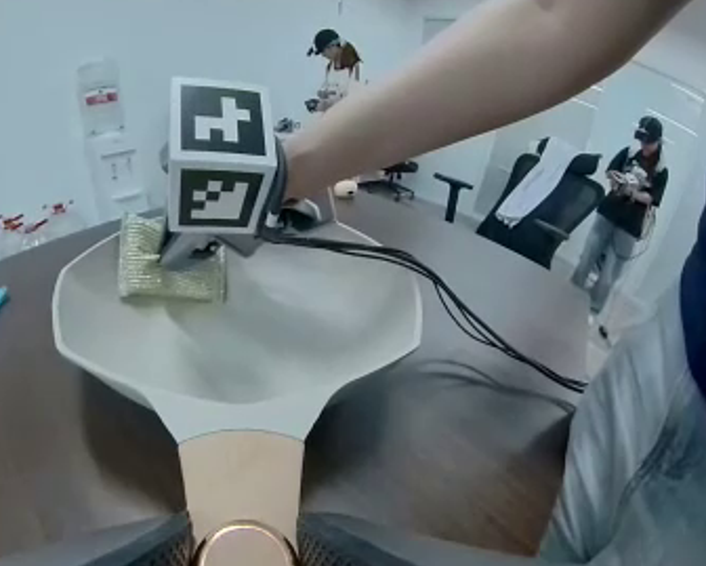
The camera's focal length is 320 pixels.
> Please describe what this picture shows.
A gripper bearing black-and-white marker patterns holds a shiny yellow-green scrub cloth inside a pale pan on a dark table, while two people in caps stand in the background.
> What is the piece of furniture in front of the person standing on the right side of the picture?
It is a black office chair.
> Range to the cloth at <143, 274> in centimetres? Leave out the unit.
28.0
